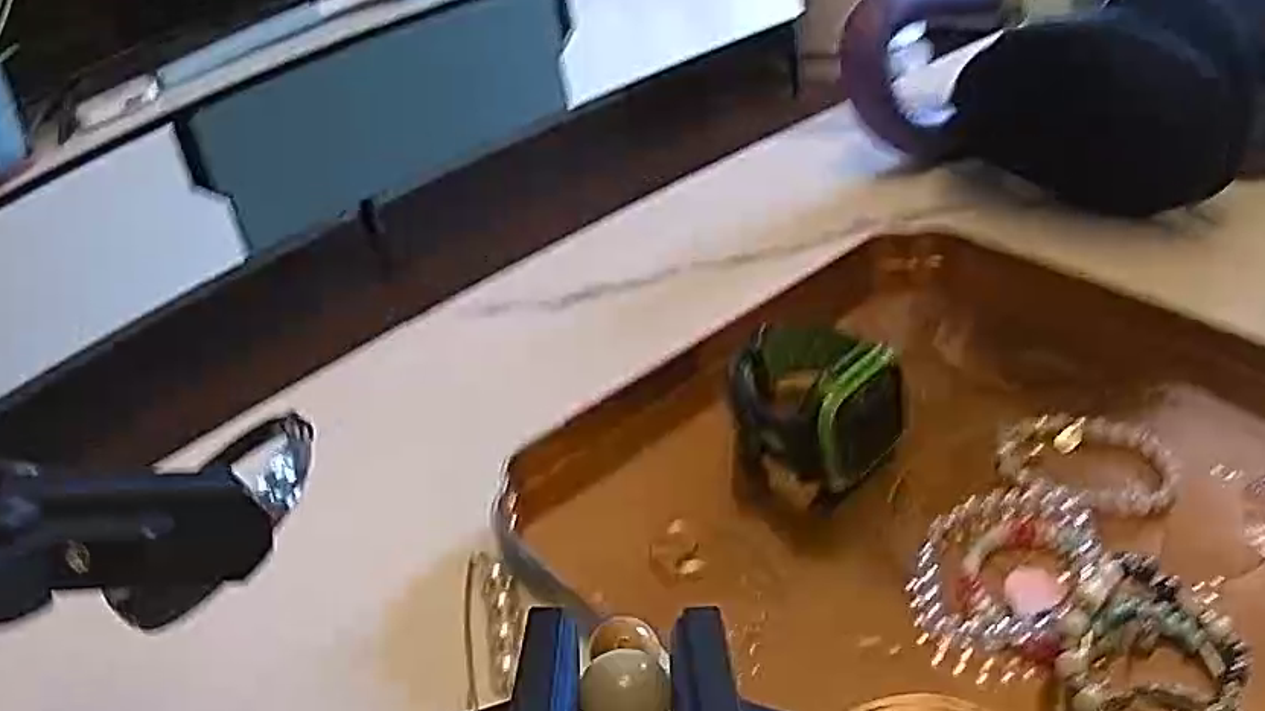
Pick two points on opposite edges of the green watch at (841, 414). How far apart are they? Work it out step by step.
Real span ≈ 5.7 cm
Opposite edges: (734, 414), (903, 414)
Span in the image = 903 - 734 = 169 px
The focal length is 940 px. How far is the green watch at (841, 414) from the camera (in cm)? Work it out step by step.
Distance from the camera = focal length · real span / span in the image = 940 · 5.7 / 169 = 31.7 cm
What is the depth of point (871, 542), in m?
0.29
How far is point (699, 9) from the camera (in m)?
1.53
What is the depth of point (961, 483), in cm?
29.9
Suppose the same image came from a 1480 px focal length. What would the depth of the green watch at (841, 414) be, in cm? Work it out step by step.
Distance from the camera = focal length · real span / span in the image = 1480 · 5.7 / 169 = 49.9 cm
